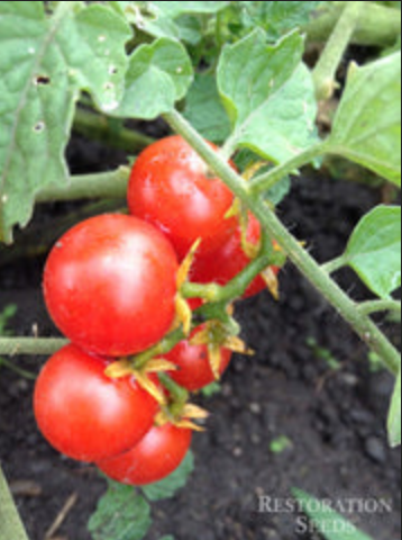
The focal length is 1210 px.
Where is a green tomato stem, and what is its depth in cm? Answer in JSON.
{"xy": [233, 286], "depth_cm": 24.5}
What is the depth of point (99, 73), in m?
0.222
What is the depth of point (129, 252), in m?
0.235
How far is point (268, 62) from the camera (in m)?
0.248
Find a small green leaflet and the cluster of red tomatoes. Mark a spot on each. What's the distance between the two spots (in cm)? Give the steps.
Small green leaflet: at (268, 96), depth ≈ 24.9 cm
Cluster of red tomatoes: at (136, 315), depth ≈ 23.5 cm
Difference across the image ≈ 5.2 cm
Depth difference = 24.9 - 23.5 = 1.4 cm
Straight-line distance = √(difference across the image² + depth difference²) = √(5.2² + 1.4²) = 5.4 cm
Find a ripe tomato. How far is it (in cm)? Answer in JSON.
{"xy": [112, 285], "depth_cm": 23.3}
